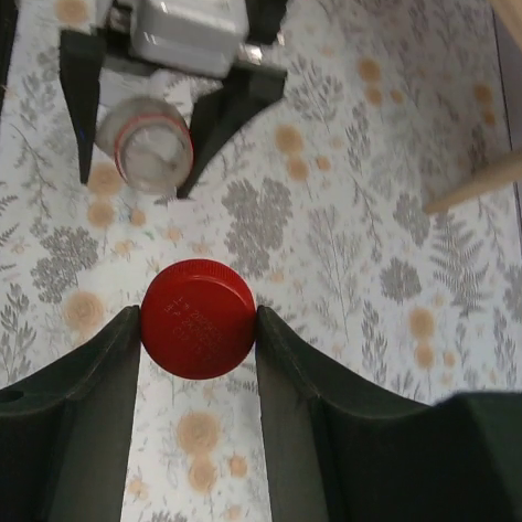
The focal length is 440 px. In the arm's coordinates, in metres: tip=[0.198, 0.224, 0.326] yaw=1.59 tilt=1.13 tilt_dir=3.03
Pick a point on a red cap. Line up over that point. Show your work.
Red cap: at (196, 306)
Going straight down, the gripper lands at: (199, 317)
Offset right in the picture ~ -0.004 m
Offset up in the picture ~ 0.003 m
Picture right, in the arm's axes = (cos(yaw), sin(yaw)) = (cos(1.59), sin(1.59)) = (-0.019, 1.000)
Picture up, in the arm's axes = (-sin(yaw), cos(yaw)) = (-1.000, -0.019)
Move = offset right * picture right + offset up * picture up = -0.004 * (-0.019, 1.000) + 0.003 * (-1.000, -0.019) = (-0.003, -0.004) m
Goal = tip + move = (0.198, 0.224) + (-0.003, -0.004) = (0.195, 0.220) m
Distance to move = sqrt((-0.003)**2 + (-0.004)**2) = 0.005 m
Lined up before the move (within 0.02 m)? 0.005 < 0.02, so yes
